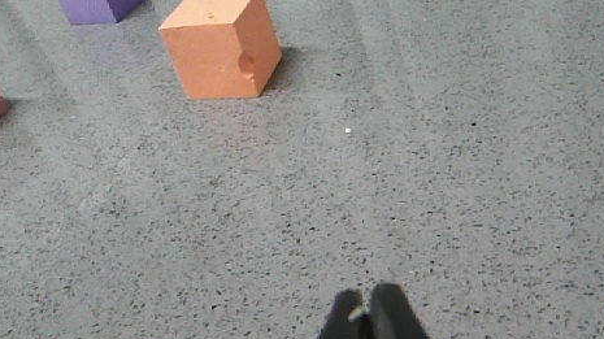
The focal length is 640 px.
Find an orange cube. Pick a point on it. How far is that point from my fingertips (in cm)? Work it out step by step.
Where the fingertips would meet: pixel (382, 337), depth: about 11.7 cm
Orange cube: pixel (218, 34), depth: about 45.0 cm
Ahead = object depth - fingertip depth = 45.0 - 11.7 = 33.3 cm
Right of the fingertips: about -10.6 cm
Down from the fingertips: about -12.1 cm
Distance = sqrt(ahead^2 + right^2 + down^2) = sqrt(33.3^2 + (-10.6)^2 + (-12.1)^2) = 37.0 cm
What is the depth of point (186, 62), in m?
0.472
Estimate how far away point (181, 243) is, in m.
0.367
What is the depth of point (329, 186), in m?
0.382
